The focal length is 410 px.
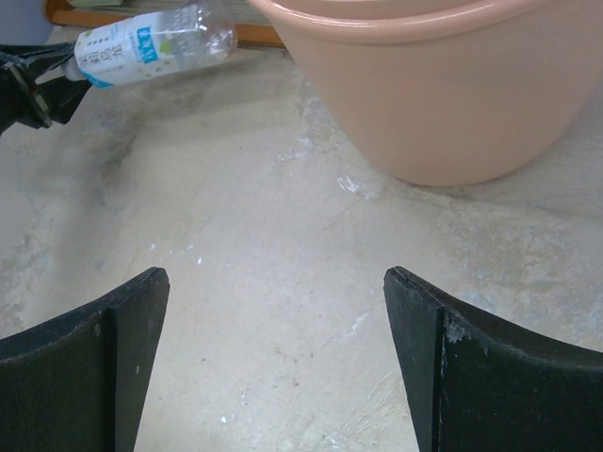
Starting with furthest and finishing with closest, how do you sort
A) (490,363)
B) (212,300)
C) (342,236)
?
(212,300) → (342,236) → (490,363)

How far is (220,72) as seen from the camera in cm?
51.3

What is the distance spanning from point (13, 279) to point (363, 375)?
0.506 m

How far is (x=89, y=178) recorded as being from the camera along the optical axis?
0.549 m

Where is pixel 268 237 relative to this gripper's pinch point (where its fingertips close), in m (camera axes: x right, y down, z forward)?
(-0.025, -0.005, 0.276)

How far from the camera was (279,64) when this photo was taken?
0.483 metres

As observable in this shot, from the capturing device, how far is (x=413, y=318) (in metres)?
0.121

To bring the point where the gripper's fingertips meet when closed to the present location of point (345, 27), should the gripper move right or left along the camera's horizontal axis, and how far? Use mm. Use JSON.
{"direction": "right", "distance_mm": 28}

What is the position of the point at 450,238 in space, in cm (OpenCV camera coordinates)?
(13.0, 1.1, 36.2)

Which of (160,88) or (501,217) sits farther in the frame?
(160,88)

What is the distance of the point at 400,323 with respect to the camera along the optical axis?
133 mm

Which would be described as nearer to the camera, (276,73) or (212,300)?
(212,300)

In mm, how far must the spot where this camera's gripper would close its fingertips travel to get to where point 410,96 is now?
124

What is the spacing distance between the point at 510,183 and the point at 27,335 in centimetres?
36.7

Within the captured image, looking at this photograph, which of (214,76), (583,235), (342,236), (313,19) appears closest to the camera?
(313,19)

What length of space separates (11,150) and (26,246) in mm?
187

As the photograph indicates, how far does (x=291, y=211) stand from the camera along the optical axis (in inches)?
16.70

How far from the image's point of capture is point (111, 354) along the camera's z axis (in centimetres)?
9.7

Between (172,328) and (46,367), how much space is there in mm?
388

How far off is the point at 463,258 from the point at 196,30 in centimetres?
32.5

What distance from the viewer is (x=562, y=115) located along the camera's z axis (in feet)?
0.908

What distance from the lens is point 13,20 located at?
2.104ft

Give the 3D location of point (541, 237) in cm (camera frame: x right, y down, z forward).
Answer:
(19.4, 1.0, 33.7)

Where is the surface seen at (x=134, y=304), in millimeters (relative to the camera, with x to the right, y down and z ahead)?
(-48, 22, 113)

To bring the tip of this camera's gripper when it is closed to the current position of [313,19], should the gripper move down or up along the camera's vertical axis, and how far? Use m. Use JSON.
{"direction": "up", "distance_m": 0.108}

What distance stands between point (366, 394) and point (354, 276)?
0.103 metres

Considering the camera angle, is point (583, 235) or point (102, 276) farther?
point (102, 276)
